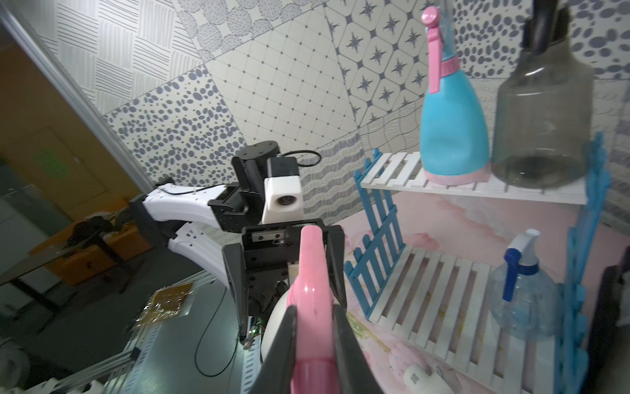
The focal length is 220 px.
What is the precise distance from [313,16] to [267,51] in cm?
15.0

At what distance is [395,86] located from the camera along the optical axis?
0.708m

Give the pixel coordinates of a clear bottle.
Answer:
[521, 297]

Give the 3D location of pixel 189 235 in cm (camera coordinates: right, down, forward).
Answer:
(-27.6, 9.0, 49.7)

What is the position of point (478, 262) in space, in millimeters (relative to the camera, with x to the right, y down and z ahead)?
(376, 148, 498)

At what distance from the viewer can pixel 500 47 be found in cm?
54.3

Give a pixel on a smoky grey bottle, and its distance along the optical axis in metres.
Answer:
(542, 126), 0.224 metres

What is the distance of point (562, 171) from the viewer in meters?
0.235

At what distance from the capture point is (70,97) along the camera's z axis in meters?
0.579

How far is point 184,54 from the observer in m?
0.580

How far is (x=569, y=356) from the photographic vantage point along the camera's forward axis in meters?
0.249

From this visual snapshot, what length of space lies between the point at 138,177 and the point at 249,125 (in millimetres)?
378

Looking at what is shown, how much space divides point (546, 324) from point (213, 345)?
71.1 cm

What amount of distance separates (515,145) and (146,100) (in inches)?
31.69

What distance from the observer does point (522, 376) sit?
12.91 inches

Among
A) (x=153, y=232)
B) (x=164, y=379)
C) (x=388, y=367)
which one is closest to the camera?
(x=388, y=367)

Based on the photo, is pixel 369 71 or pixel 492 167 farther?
pixel 369 71

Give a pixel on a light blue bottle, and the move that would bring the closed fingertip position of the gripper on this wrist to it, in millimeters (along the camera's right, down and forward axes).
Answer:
[454, 126], offset (177, -127, 180)

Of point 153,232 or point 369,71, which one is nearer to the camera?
point 153,232

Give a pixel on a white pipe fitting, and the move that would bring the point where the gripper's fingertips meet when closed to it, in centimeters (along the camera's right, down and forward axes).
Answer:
(422, 378), offset (17.7, 22.7, 25.8)

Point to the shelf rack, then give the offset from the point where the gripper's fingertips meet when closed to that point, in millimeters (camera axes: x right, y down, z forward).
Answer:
[443,273], offset (293, 117, 396)

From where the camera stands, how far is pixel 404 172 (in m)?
0.383
